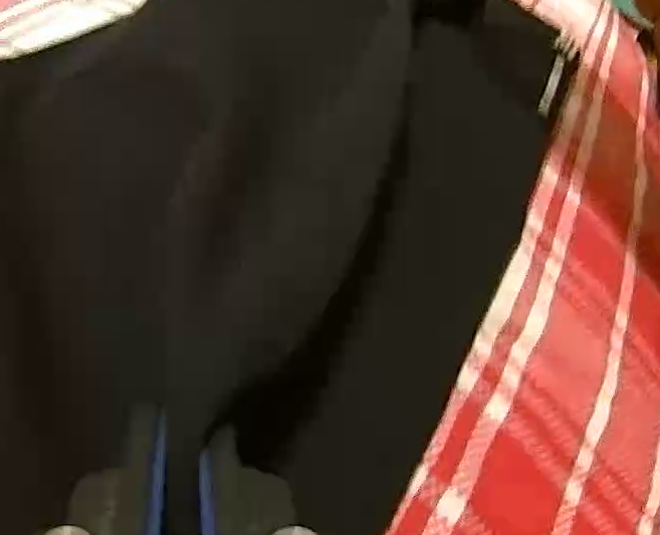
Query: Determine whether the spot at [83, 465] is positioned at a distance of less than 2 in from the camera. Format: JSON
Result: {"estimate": false}
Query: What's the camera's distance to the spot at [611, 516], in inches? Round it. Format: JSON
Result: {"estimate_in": 7}
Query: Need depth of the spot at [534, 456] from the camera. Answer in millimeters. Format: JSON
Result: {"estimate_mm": 176}
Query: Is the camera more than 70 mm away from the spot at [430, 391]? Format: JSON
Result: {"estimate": true}
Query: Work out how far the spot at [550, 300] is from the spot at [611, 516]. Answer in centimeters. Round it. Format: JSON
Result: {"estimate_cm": 8}
